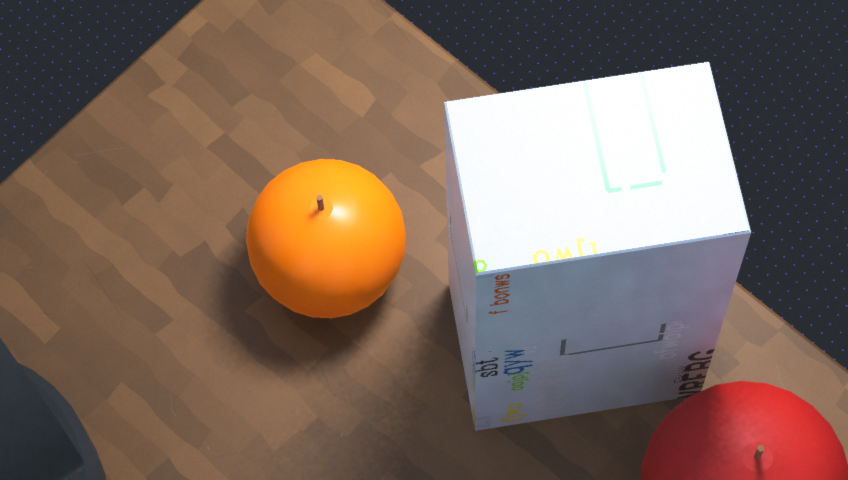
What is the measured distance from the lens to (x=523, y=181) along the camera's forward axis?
69.1cm

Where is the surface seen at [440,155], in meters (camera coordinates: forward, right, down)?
(0.881, 0.007, -0.037)

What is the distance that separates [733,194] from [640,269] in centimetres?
4.1

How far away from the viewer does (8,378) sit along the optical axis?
68.8 cm

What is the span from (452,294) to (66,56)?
2.690 feet

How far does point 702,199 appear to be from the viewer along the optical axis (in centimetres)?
68.7

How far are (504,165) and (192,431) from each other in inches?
8.36

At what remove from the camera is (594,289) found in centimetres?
70.7

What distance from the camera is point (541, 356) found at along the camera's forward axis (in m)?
0.761

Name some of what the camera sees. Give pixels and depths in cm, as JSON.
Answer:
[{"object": "box", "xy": [590, 242], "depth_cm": 68.2}]

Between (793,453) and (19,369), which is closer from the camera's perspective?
(19,369)

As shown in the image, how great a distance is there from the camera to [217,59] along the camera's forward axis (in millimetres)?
902

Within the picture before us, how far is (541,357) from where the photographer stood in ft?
2.501

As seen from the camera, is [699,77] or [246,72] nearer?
[699,77]

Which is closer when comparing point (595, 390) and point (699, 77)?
point (699, 77)

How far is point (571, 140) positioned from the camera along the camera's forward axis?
2.288 feet

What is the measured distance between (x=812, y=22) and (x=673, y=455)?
890mm

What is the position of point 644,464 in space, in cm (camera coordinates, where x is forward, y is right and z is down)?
(77.8, 8.4, 8.6)
